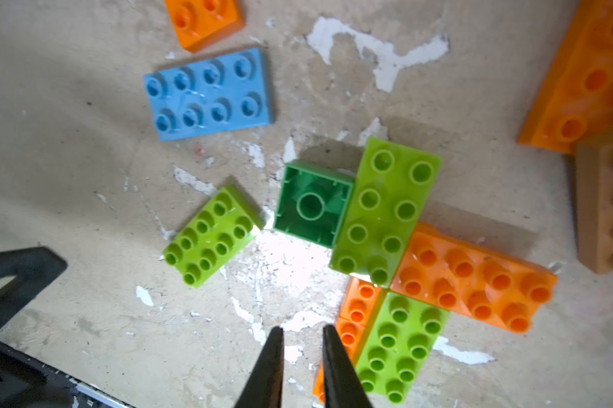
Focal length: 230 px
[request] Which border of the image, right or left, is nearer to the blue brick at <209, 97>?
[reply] Left.
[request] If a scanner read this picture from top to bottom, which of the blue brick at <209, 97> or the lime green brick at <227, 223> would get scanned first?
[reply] The blue brick.
